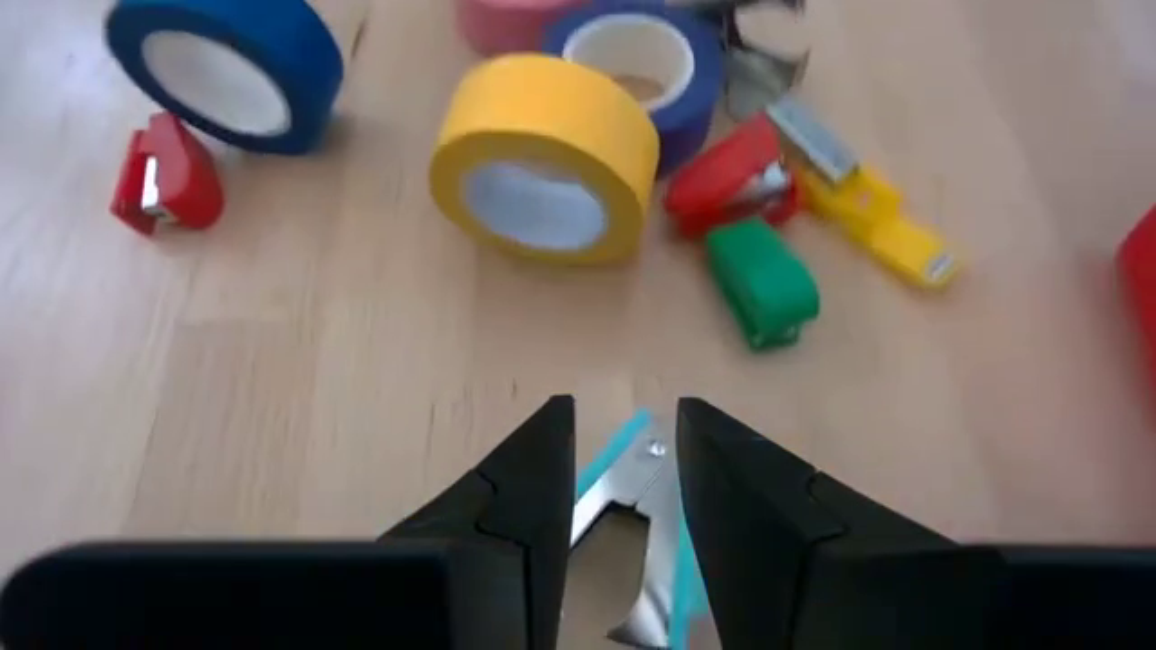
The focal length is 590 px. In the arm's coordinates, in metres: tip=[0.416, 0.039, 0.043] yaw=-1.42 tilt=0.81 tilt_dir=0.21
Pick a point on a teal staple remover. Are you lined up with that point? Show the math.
Teal staple remover: at (633, 492)
Going straight down, the gripper lands at: (624, 478)
Error right in the image ≈ 0.002 m
Error up in the image ≈ -0.003 m
Image right, in the arm's axes = (cos(yaw), sin(yaw)) = (cos(-1.42), sin(-1.42)) = (0.150, -0.989)
Image up, in the arm's axes = (-sin(yaw), cos(yaw)) = (0.989, 0.150)
Move = error right × image right + error up × image up = 0.002 × (0.150, -0.989) + (-0.003) × (0.989, 0.150) = (-0.003, -0.002) m
New position = tip + move = (0.416, 0.039) + (-0.003, -0.002) = (0.413, 0.037) m
Distance to move = √((-0.003)² + (-0.002)²) = 0.004 m
Lined up (within 0.02 m)? 0.004 < 0.02, so yes
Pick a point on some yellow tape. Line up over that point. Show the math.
Yellow tape: at (544, 159)
Going straight down, the gripper lands at: (624, 478)
Error right in the image ≈ -0.018 m
Error up in the image ≈ 0.066 m
Image right, in the arm's axes = (cos(yaw), sin(yaw)) = (cos(-1.42), sin(-1.42)) = (0.150, -0.989)
Image up, in the arm's axes = (-sin(yaw), cos(yaw)) = (0.989, 0.150)
Move = error right × image right + error up × image up = -0.018 × (0.150, -0.989) + 0.066 × (0.989, 0.150) = (0.063, 0.028) m
New position = tip + move = (0.416, 0.039) + (0.063, 0.028) = (0.479, 0.067) m
Distance to move = √(0.063² + 0.028²) = 0.069 m
Lined up before moving (within 0.02 m)? 0.069 ≥ 0.02, so no
